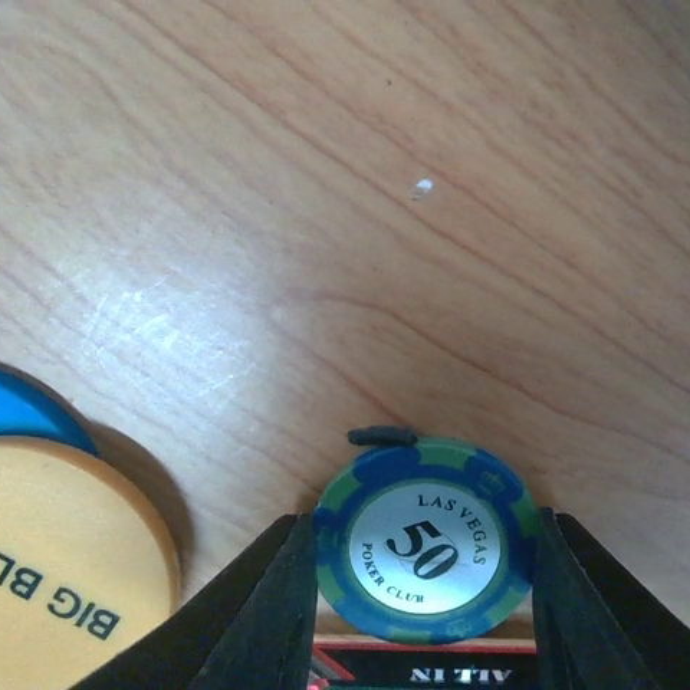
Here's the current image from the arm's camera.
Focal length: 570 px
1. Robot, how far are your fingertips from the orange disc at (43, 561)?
2.4 inches.
